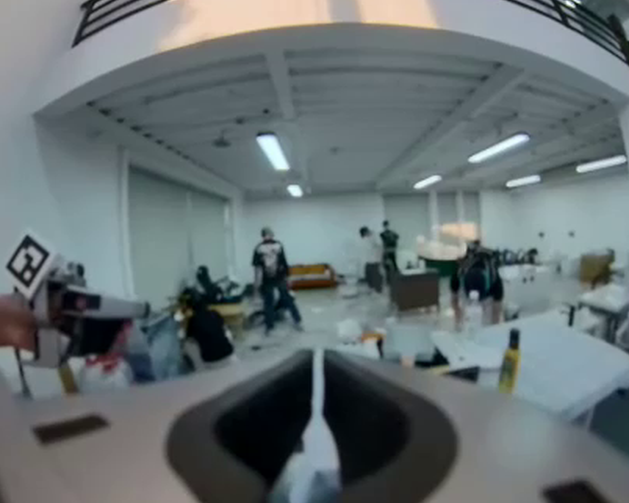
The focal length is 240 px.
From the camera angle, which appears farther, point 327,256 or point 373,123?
point 327,256

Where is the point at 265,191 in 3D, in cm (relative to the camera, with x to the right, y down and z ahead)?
(-127.1, -152.3, 586.1)

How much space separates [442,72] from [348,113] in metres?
1.137

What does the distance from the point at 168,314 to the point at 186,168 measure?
2.487 m

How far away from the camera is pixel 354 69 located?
168.0 centimetres

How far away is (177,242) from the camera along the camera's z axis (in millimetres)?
3730

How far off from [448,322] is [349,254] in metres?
2.777

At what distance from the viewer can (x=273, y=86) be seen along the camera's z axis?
1.875 metres

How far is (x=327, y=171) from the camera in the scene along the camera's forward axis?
4984 millimetres

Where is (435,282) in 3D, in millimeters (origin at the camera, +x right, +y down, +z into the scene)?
(2104, 563, 3824)

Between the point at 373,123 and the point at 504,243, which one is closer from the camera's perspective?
the point at 373,123

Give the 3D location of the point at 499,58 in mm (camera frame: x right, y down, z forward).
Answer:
(1264, -1290, 1045)

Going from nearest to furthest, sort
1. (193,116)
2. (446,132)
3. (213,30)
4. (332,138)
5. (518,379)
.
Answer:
(518,379)
(213,30)
(193,116)
(446,132)
(332,138)

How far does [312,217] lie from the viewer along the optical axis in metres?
5.736

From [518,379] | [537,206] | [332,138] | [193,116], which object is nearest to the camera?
[518,379]

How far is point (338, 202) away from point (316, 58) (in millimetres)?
4193

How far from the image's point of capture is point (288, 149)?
362.0 cm

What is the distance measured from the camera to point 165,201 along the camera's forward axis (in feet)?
11.075

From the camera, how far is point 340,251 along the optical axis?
5670 millimetres

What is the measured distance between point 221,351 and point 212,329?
0.269 metres

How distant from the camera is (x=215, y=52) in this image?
3.527ft

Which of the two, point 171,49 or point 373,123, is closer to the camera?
point 171,49

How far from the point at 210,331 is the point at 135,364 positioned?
86.2 centimetres
